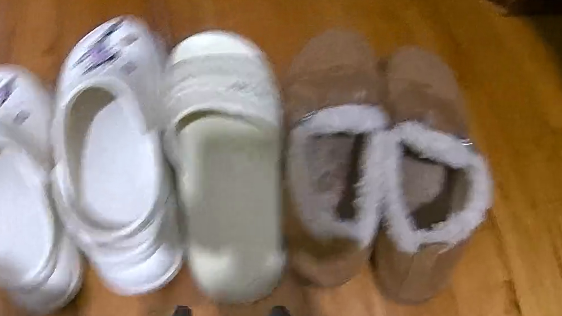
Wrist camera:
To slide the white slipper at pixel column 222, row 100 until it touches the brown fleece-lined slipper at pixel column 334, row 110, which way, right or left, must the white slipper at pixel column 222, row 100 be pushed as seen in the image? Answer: right
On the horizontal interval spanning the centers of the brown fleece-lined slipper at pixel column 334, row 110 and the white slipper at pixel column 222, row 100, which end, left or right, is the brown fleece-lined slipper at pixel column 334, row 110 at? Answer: right
